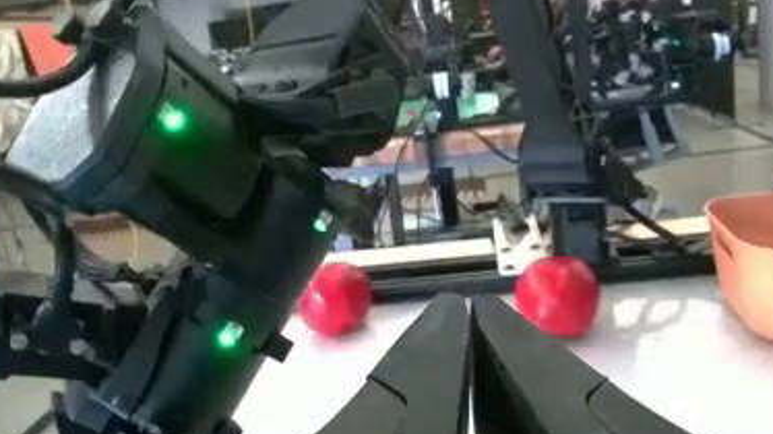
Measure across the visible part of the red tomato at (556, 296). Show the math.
Real size ~ 6.3 cm
Edges: (517, 296), (598, 296)
Size in pixels = 598 - 517 = 81 px
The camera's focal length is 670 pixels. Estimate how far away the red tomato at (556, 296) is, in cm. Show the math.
Distance = focal length * real size / size in pixels = 670 * 6.3 / 81 = 52.1 cm
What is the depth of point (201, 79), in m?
0.239
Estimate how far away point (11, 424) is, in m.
2.252
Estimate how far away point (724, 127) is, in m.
4.439
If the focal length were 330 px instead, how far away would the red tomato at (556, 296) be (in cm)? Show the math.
Distance = focal length * real size / size in pixels = 330 * 6.3 / 81 = 25.7 cm
